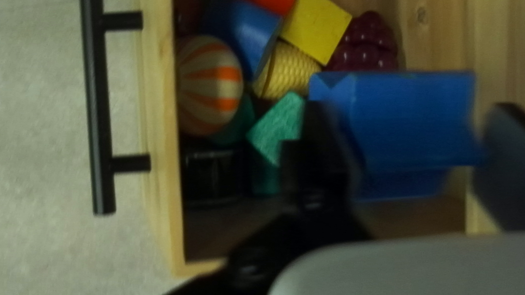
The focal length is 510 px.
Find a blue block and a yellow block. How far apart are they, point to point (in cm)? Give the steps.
Blue block: pixel (401, 111), depth: about 14.8 cm
Yellow block: pixel (317, 21), depth: about 33.2 cm
Difference in the image plane: about 6.5 cm
Depth difference = 33.2 - 14.8 = 18.4 cm
Total distance = sqrt(difference in the image plane^2 + depth difference^2) = sqrt(6.5^2 + 18.4^2) = 19.5 cm
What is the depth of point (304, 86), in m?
0.326
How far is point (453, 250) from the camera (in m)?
0.079
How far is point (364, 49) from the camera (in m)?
0.334
